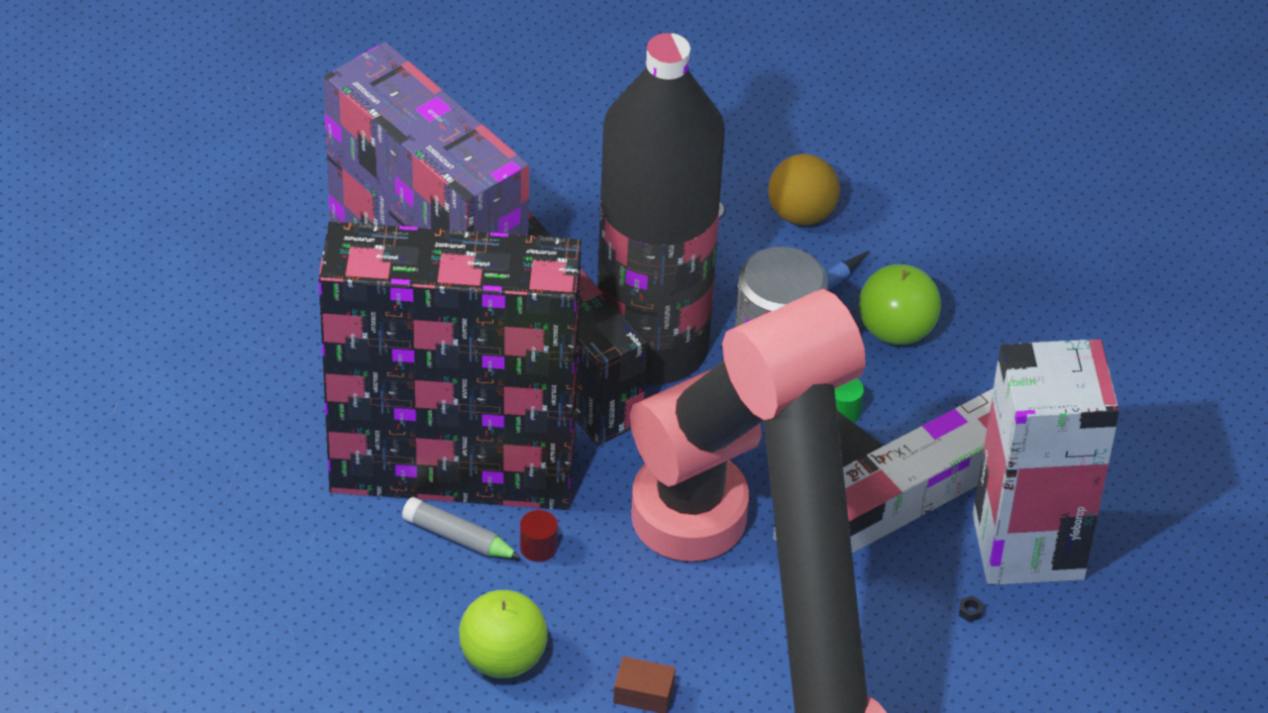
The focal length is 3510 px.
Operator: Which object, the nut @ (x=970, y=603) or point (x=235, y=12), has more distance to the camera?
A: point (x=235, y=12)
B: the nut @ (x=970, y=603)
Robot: A
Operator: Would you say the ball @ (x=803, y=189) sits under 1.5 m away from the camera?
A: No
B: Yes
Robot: A
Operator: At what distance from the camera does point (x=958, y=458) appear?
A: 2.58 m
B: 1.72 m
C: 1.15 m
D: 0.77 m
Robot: A
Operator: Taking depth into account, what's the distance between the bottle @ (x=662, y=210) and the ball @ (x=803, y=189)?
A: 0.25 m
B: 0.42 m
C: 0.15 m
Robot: A
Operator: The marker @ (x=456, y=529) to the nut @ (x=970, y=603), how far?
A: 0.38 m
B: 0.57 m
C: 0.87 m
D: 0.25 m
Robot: A
